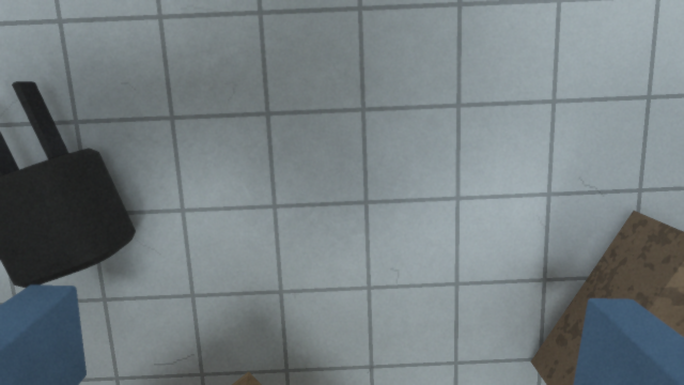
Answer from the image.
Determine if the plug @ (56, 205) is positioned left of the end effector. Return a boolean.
true

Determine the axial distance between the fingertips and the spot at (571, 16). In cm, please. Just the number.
3.2

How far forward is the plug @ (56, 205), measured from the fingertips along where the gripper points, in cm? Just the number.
0.6

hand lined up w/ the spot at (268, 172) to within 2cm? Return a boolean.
false

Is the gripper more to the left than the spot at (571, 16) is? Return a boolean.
true

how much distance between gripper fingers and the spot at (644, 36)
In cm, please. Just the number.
10.4

